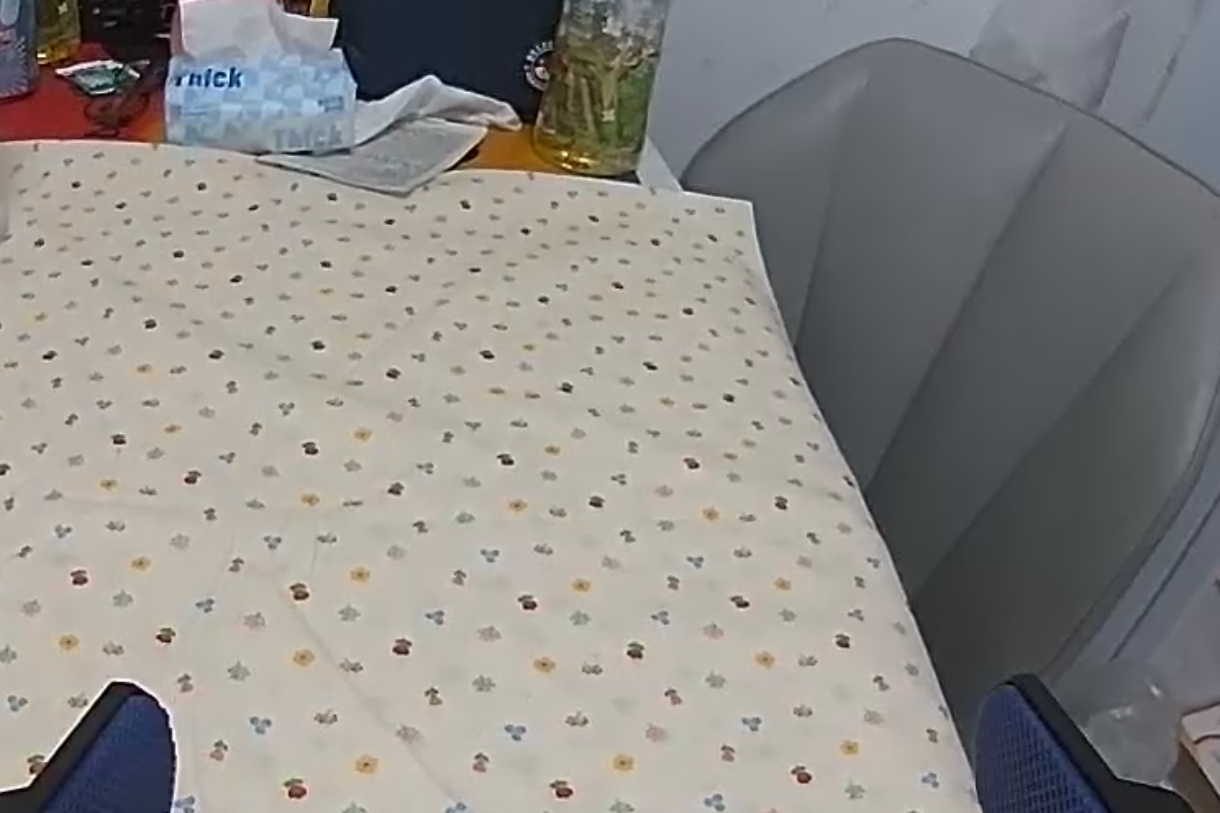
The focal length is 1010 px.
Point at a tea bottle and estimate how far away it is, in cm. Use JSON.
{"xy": [610, 30], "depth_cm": 70.0}
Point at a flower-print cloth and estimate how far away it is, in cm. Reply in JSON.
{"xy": [241, 505], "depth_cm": 40.1}
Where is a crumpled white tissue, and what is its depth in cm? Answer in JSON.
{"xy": [430, 104], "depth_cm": 76.2}
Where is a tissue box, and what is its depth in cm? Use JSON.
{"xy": [258, 95], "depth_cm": 65.5}
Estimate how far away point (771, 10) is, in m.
1.13
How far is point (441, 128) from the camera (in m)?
0.77
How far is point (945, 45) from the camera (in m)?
1.18
